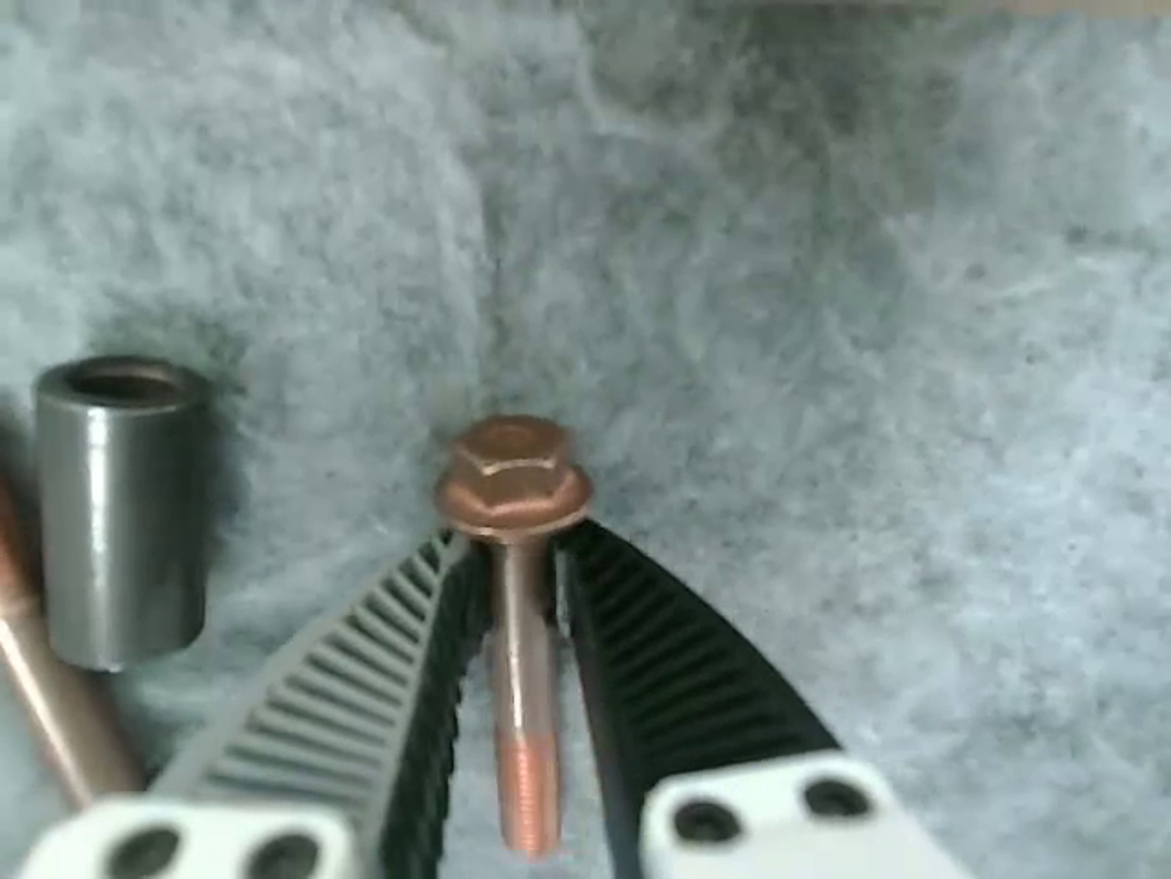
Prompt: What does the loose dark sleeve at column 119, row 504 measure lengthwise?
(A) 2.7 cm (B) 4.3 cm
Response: B

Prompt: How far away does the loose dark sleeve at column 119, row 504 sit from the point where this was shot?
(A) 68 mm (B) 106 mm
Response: B

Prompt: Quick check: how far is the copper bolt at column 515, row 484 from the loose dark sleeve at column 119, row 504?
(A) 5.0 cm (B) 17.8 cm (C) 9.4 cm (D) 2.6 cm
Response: A

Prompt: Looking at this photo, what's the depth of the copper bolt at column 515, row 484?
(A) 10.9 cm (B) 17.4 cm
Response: A

